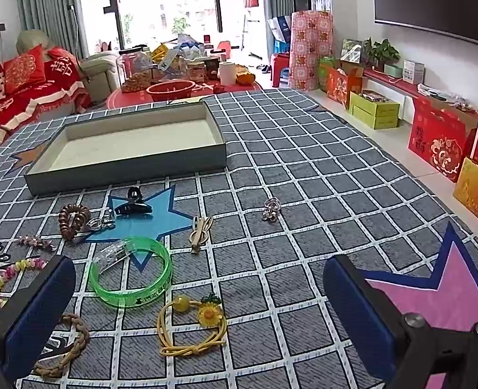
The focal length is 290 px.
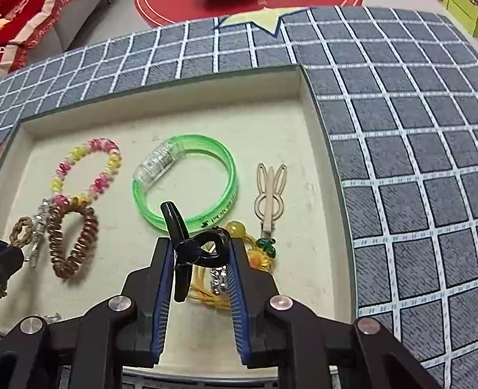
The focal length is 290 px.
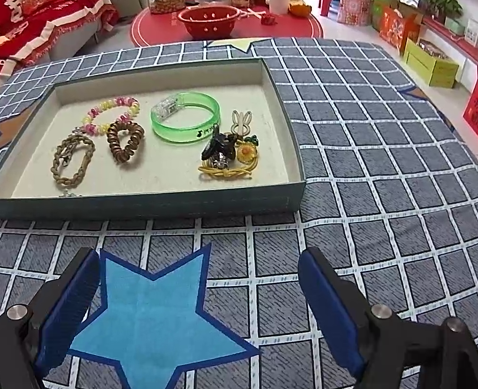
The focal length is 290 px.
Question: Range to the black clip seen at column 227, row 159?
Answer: Looks like 0.9 ft.

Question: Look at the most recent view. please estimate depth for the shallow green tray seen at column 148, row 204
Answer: Somewhere near 0.7 ft.

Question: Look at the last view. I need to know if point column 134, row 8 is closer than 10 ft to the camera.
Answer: yes

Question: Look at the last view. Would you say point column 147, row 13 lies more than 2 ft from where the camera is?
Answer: yes

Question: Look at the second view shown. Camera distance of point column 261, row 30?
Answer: Close to 1.0 ft.

